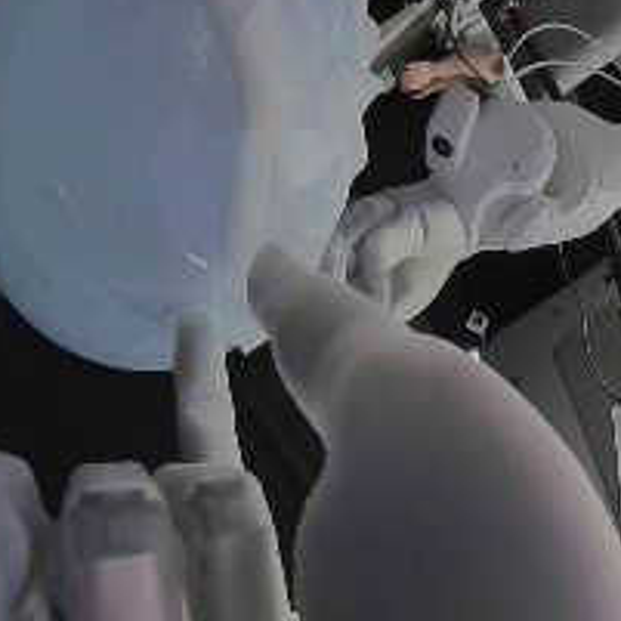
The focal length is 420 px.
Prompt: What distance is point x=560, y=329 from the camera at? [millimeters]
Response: Approximately 2439 millimeters.

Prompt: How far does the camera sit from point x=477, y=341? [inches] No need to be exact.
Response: About 119 inches from the camera.

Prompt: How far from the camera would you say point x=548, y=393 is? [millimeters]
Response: Looks like 2144 millimeters.

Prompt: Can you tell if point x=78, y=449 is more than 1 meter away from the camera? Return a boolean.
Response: False

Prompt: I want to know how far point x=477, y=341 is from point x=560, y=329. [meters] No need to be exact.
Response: They're about 0.69 meters apart.

